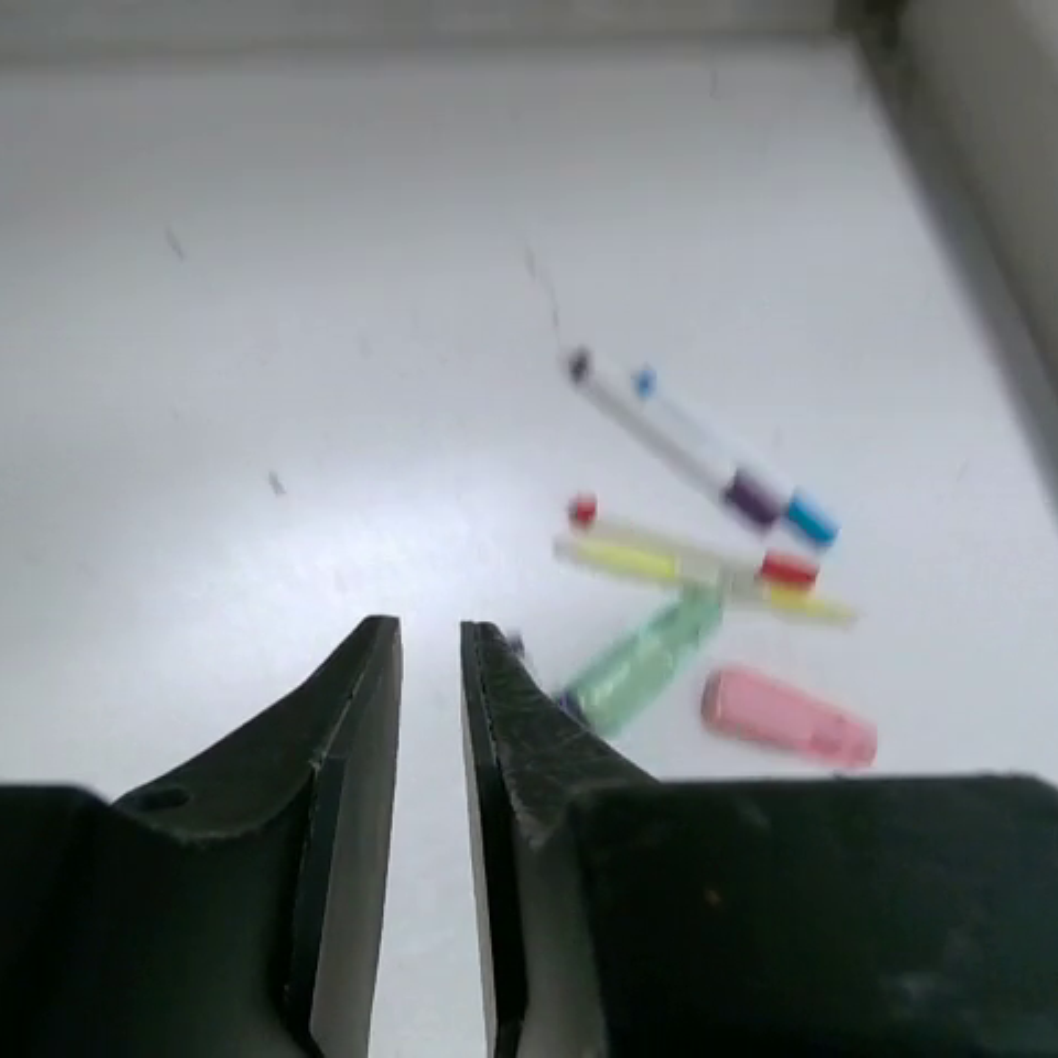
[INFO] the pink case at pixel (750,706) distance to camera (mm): 374
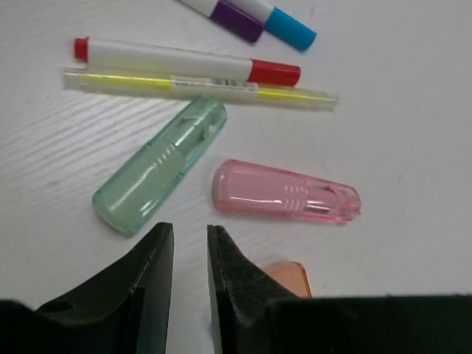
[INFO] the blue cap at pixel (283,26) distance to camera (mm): 223
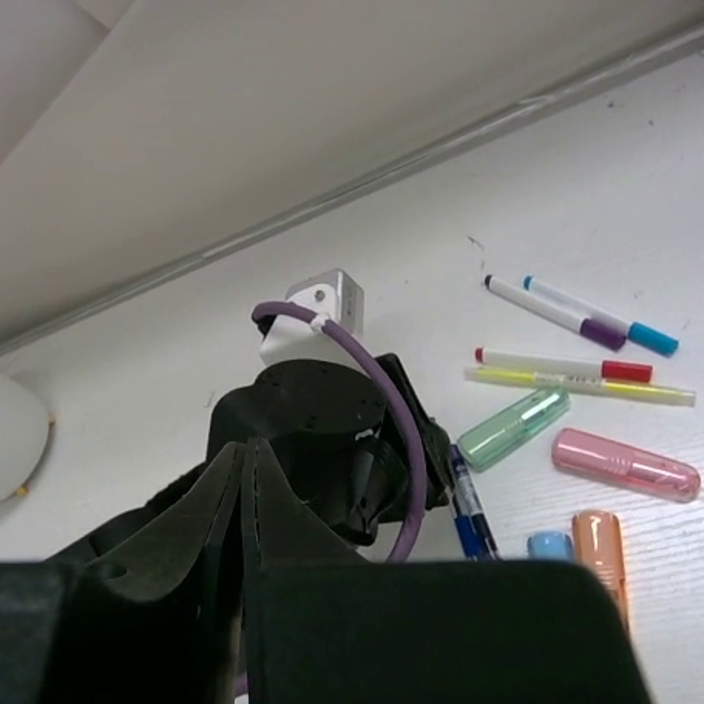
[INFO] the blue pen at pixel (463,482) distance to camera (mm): 439
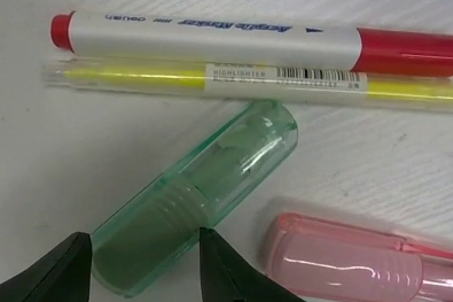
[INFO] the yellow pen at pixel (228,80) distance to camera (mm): 146
